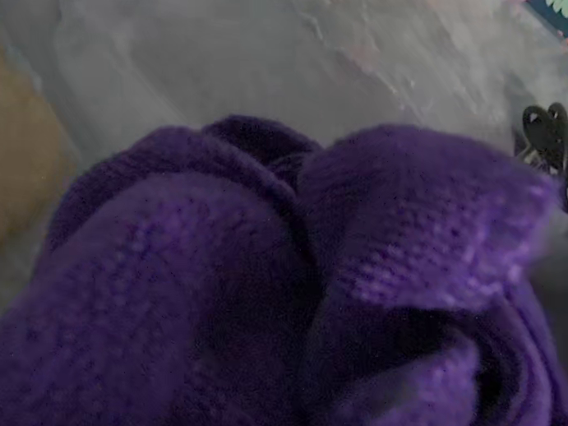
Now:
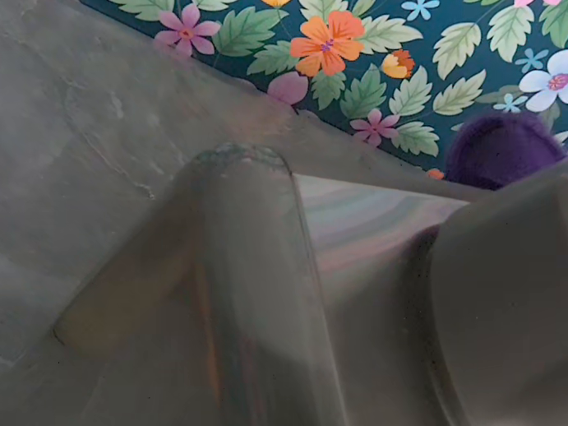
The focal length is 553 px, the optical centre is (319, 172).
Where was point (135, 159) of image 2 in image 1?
out of view
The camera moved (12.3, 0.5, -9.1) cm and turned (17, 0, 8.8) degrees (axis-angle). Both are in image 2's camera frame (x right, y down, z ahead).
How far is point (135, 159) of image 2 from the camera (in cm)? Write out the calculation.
Same point in image 1: out of view, so can't triangulate
Depth by eye ~ 42.2 cm
